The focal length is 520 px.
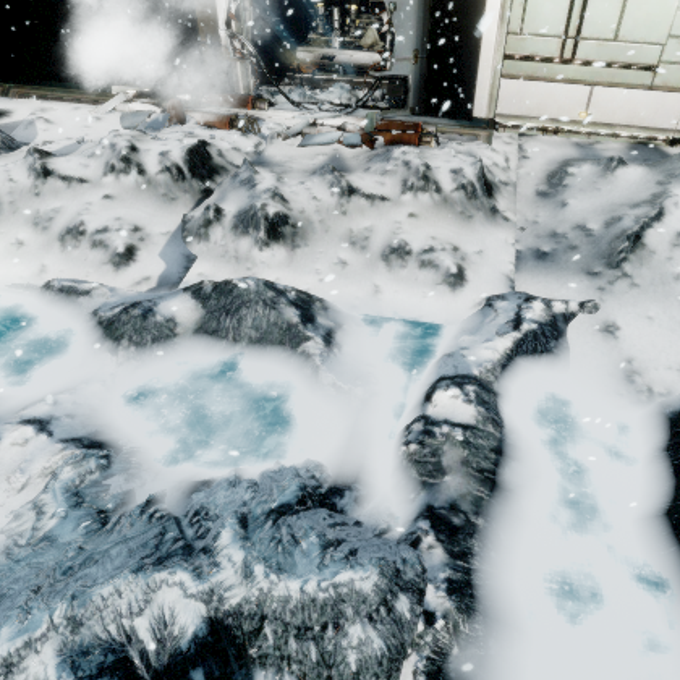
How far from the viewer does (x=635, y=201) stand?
7.88 meters

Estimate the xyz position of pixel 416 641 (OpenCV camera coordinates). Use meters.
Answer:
(0.58, 2.22, 3.82)

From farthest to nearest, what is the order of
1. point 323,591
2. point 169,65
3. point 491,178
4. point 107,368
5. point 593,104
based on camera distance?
point 169,65
point 593,104
point 491,178
point 107,368
point 323,591

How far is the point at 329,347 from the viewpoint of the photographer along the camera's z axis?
660 cm

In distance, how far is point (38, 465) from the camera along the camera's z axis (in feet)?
17.4

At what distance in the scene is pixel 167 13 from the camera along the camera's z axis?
11301mm

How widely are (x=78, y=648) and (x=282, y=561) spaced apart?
1379 millimetres

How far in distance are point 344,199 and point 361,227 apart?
605 millimetres

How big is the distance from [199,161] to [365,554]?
735 centimetres

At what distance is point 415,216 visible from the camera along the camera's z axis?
26.8 ft

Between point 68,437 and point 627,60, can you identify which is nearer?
point 68,437

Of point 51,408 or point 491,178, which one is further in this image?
point 491,178

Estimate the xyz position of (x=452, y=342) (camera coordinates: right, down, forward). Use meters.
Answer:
(1.51, 0.03, 6.74)

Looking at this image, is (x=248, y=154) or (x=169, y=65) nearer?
(x=248, y=154)

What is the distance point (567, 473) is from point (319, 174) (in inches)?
235

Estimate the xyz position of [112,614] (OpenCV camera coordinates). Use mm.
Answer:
(-1552, 1904, 3857)

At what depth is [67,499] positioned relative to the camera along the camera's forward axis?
16.3 ft

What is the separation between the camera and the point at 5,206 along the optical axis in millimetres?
8742

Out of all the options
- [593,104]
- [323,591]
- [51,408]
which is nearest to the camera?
[323,591]

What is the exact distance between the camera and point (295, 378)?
6408mm

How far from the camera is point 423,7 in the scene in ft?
31.6

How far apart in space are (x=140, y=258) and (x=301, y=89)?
603 cm

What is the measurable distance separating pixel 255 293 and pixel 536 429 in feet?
12.6
